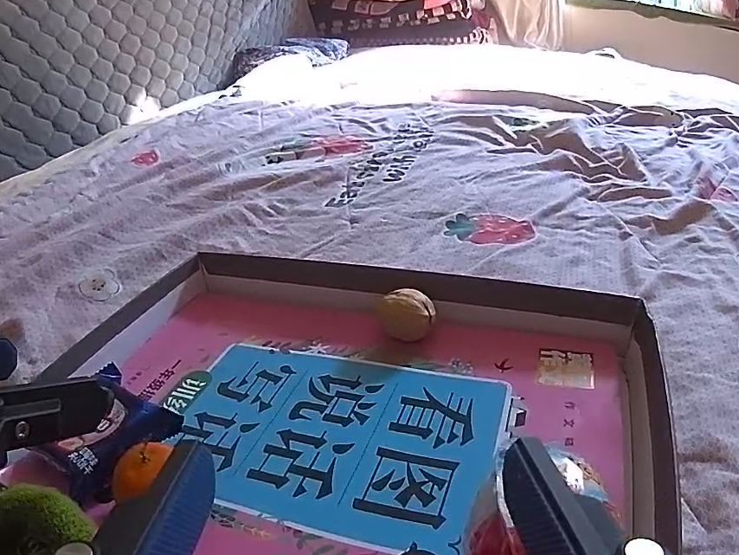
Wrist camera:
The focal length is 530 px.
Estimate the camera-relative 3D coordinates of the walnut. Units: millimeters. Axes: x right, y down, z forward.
(26, 3, 300)

